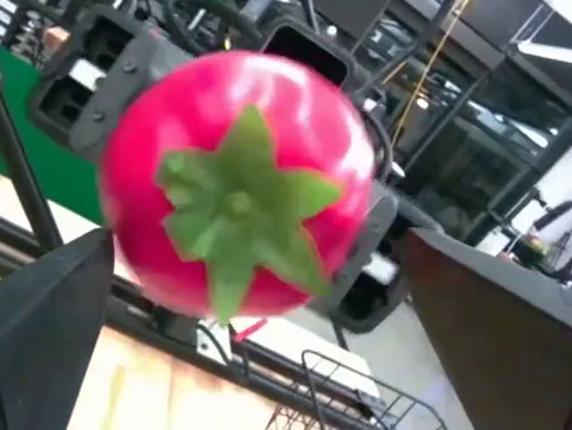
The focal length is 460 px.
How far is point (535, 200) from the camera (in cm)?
419.2
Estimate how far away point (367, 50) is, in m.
3.95
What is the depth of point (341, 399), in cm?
66.5
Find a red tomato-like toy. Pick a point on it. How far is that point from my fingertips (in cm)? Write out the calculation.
Where the fingertips would meet: pixel (271, 253), depth ≈ 10.9 cm
Red tomato-like toy: pixel (236, 171), depth ≈ 9.6 cm
Ahead = object depth − fingertip depth = 9.6 − 10.9 = -1.3 cm
Right of the fingertips ≈ -0.9 cm
Down from the fingertips ≈ -2.0 cm
Straight-line distance = √(ahead² + right² + down²) = √((-1.3)² + (-0.9)² + (-2.0)²) = 2.5 cm
